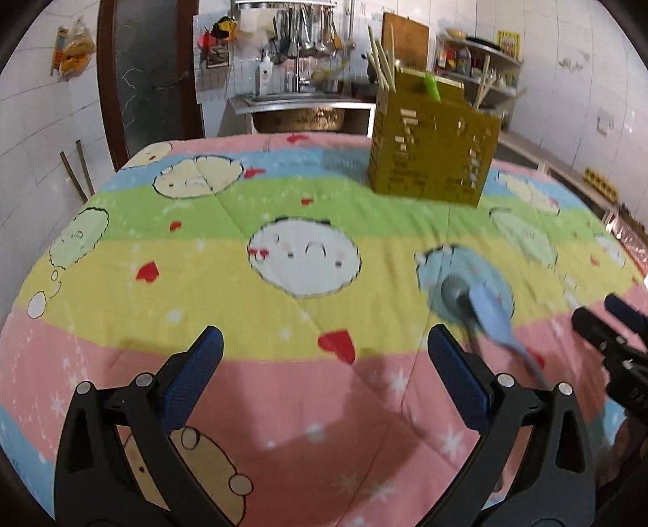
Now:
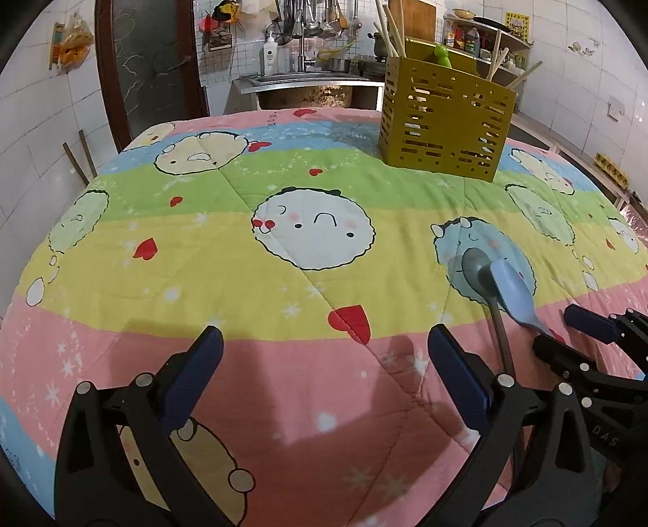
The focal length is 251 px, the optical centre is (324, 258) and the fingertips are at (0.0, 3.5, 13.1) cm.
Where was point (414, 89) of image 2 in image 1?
[402, 120]
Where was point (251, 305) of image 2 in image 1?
[248, 328]
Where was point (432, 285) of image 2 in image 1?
[413, 310]
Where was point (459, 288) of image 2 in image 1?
[439, 312]
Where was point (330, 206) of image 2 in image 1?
[320, 236]
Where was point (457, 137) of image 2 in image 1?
[443, 165]
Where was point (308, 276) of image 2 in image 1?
[299, 302]
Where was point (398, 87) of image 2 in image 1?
[387, 119]
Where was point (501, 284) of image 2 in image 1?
[479, 308]
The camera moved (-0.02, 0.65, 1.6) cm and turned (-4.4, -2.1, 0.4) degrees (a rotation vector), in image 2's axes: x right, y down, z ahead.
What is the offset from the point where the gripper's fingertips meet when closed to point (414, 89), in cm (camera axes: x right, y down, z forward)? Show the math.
Same point in image 1: (402, 120)
Lens distortion: too large to triangulate
Depth by eye ≈ 20.2 cm
Right of the camera ≈ 9.2 cm
Down from the camera ≈ -17.3 cm
From the fingertips = (right, down, depth) - fingertips = (9.2, -17.3, 20.2) - (0.0, 3.5, 13.1) = (9.2, -20.8, 7.1) cm
Is that point where the fingertips would close? no
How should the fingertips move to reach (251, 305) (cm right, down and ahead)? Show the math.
Same point in image 1: (248, 328)
Lens distortion: small
With the camera's turn undone = (248, 328) rotated by (4.4, 2.1, -0.4) degrees = (260, 308)
Disparity in x = 260 - 251 = 9 px, too small to triangulate
Depth by eye ≈ 14.1 cm
Right of the camera ≈ -4.3 cm
Down from the camera ≈ 2.8 cm
From the fingertips = (right, down, depth) - fingertips = (-4.3, 2.8, 14.1) - (0.0, 3.5, 13.1) = (-4.3, -0.7, 1.0) cm
Is that point where the fingertips would close? maybe
